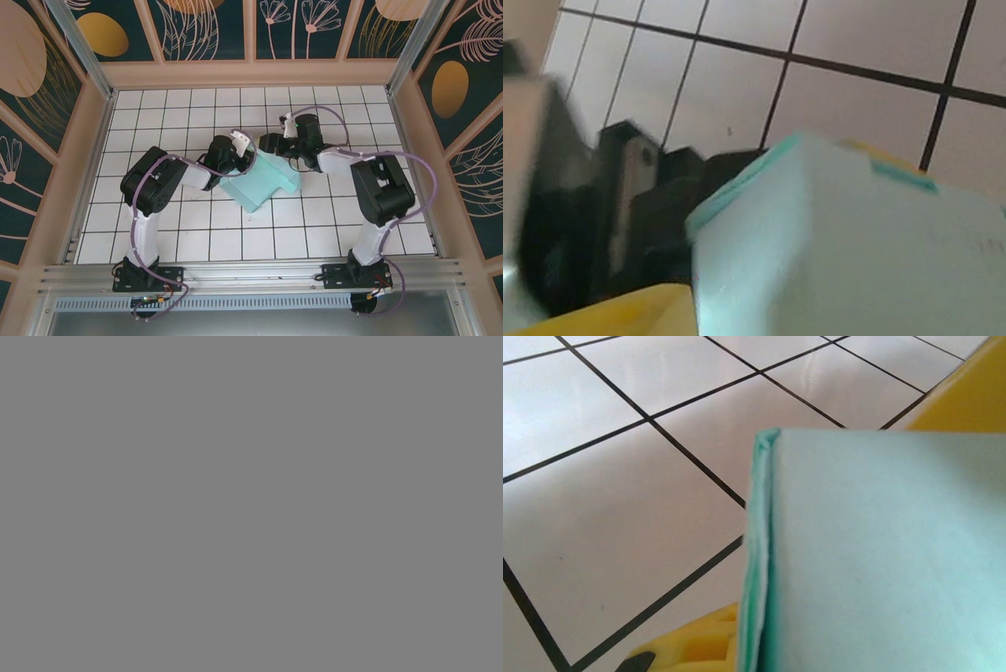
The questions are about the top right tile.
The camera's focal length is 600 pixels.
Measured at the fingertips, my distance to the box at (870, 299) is 11 millimeters.
